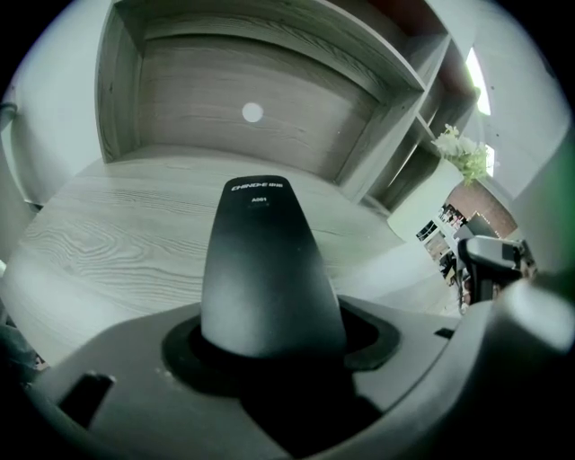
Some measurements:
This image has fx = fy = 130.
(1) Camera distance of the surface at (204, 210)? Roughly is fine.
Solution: Looks like 15 cm.
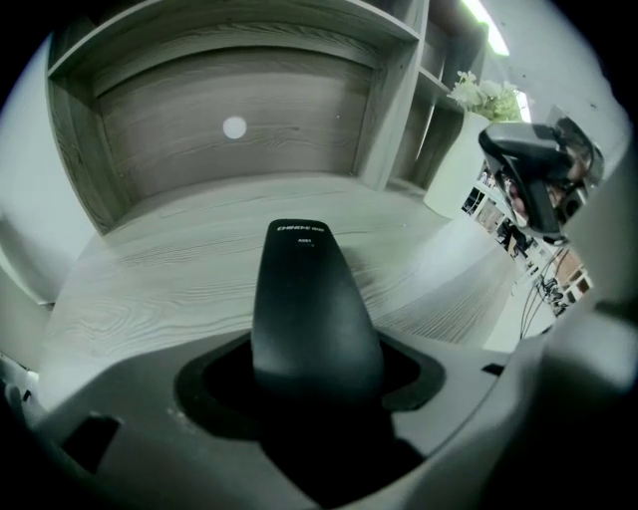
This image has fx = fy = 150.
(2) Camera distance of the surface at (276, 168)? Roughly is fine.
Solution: Looks like 33 cm.
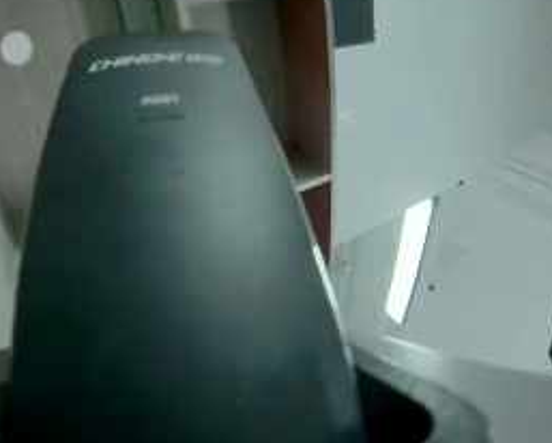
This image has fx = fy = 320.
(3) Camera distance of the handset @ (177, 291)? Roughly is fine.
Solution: Looks like 8 cm.
